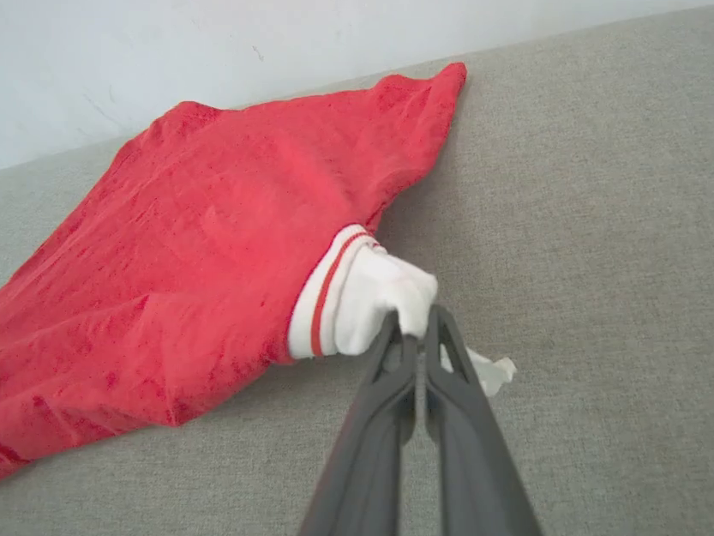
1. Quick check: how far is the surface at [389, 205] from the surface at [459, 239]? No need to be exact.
~57 mm
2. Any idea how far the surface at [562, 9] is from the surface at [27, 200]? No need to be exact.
~623 mm
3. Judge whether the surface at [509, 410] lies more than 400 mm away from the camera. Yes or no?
no
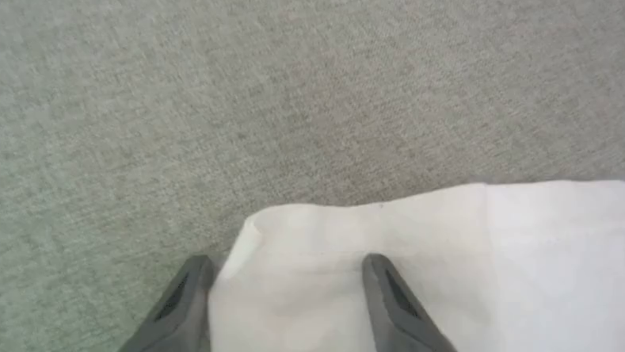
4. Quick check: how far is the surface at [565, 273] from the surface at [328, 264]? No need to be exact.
~73 mm
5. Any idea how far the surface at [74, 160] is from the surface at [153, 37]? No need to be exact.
~45 mm
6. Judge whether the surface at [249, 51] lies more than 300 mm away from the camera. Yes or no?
no
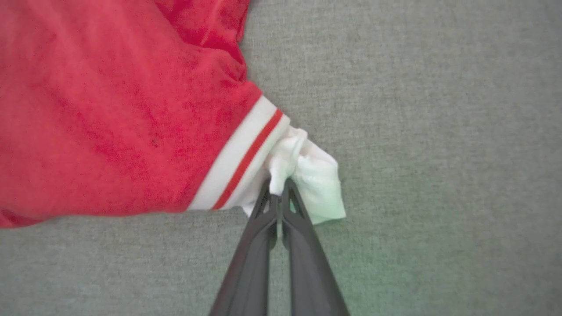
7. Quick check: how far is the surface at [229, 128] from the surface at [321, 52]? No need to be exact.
~65 mm
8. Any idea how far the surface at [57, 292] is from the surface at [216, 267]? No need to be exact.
~89 mm
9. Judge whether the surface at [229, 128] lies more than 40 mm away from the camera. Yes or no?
yes
